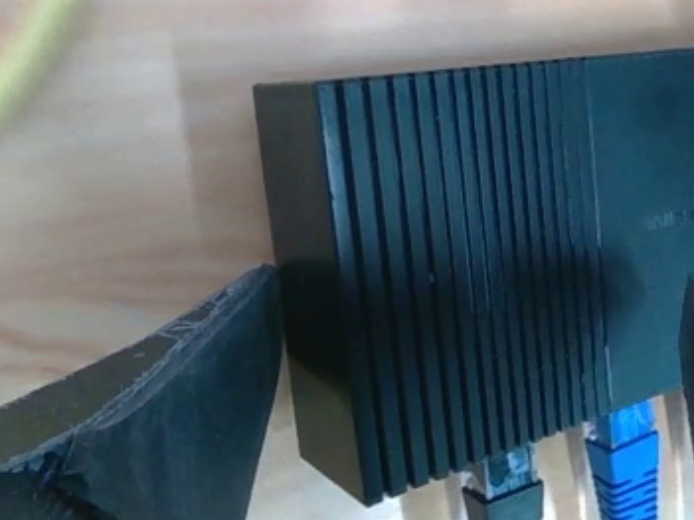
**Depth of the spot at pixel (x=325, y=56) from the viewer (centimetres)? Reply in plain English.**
Its depth is about 15.5 cm.

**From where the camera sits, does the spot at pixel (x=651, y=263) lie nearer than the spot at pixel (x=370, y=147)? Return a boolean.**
False

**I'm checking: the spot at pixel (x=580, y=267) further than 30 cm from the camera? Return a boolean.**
False

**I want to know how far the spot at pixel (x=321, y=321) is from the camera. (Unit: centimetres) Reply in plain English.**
Depth: 13.7 cm.

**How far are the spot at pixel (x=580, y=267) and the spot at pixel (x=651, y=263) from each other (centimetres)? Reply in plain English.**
That's roughly 1.6 cm.

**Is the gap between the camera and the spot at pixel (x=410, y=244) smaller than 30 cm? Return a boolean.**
True

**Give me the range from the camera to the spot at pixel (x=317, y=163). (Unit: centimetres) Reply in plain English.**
Estimated at 12.8 cm.

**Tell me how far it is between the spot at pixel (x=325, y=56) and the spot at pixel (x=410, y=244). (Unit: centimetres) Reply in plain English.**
Straight line: 4.4 cm.

